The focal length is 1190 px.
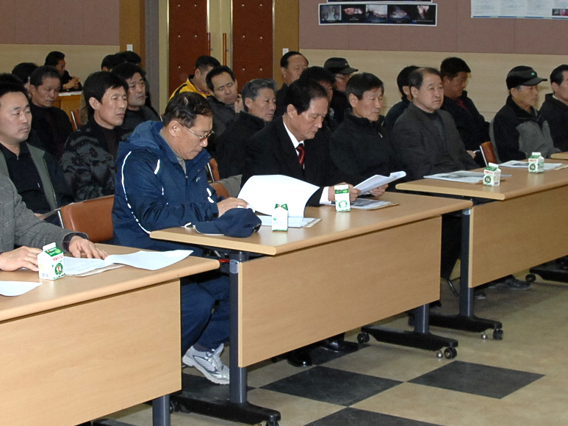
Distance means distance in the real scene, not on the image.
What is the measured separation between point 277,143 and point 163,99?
25.0ft

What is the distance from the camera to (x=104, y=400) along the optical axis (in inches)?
163

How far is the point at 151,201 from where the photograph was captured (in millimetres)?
4892

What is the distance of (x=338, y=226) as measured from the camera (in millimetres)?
5015

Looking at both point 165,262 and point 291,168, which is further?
point 291,168

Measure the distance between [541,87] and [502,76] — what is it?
444 millimetres

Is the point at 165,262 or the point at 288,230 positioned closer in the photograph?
the point at 165,262

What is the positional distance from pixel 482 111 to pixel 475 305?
180 inches

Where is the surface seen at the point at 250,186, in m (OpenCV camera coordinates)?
(-0.14, -0.12, 5.17)

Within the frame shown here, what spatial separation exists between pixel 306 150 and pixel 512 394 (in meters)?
1.74

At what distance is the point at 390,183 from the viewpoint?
6684mm

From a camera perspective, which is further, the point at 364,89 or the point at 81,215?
the point at 364,89

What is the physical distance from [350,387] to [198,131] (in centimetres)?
134

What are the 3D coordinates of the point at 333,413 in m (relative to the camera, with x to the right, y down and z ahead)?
(0.20, 0.83, 4.92)

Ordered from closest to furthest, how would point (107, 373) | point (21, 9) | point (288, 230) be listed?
1. point (107, 373)
2. point (288, 230)
3. point (21, 9)

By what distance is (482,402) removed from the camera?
5074 mm

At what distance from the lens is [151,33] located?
43.6ft

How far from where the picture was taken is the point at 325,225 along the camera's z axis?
502cm

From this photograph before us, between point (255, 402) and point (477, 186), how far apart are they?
1867mm

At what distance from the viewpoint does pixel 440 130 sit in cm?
731

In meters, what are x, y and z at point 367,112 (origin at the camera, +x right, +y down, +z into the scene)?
(0.46, -0.56, 6.56)

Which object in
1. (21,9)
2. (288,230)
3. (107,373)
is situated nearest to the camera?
(107,373)

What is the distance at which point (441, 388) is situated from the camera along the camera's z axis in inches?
207
